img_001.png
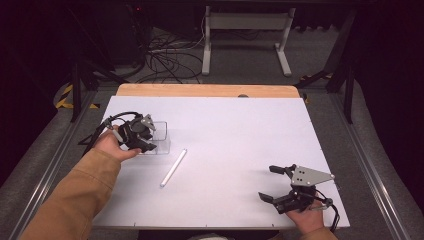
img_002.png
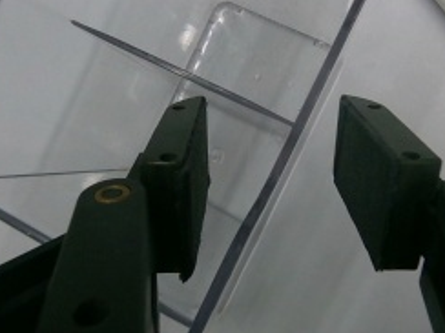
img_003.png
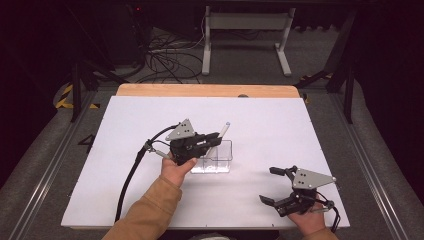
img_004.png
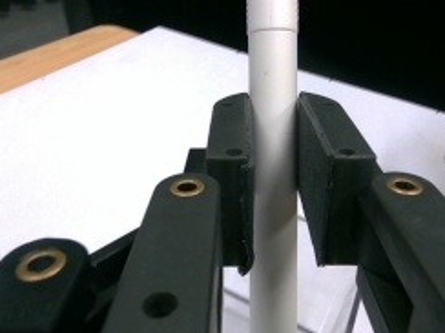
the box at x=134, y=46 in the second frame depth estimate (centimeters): 17.9
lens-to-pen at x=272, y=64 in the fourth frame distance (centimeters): 10.4
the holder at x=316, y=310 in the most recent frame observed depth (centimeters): 23.1
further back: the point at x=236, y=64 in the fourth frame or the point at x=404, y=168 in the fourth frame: point at x=236, y=64 in the fourth frame
